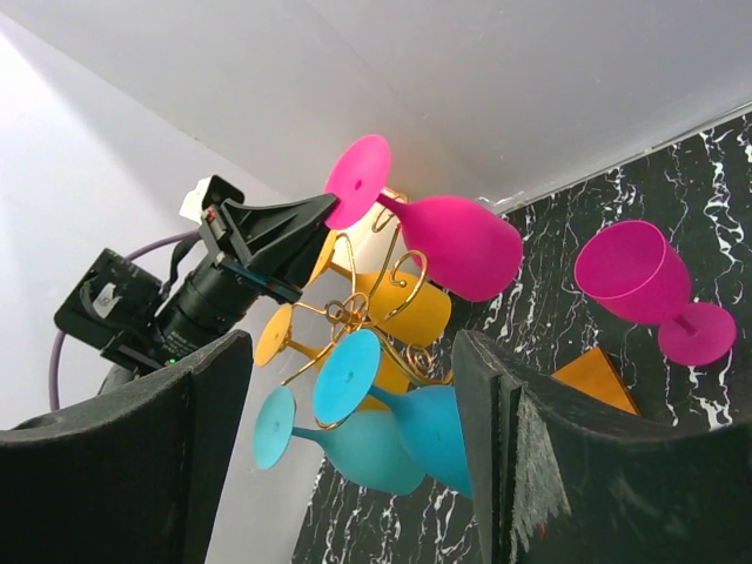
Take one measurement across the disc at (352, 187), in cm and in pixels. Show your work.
True span ≈ 7.5 cm
Endpoints: (329, 227), (382, 137)
Apparent span = sqrt((382 - 329)^2 + (227 - 137)^2) = 104 px
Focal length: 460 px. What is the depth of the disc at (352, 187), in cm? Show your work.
Depth = focal length * true span / apparent span = 460 * 7.5 / 104 = 33.2 cm
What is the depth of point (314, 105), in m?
0.818
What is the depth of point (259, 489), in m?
0.889
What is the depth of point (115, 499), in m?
0.066
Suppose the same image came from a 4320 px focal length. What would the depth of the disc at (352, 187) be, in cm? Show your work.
Depth = focal length * true span / apparent span = 4320 * 7.5 / 104 = 311.5 cm
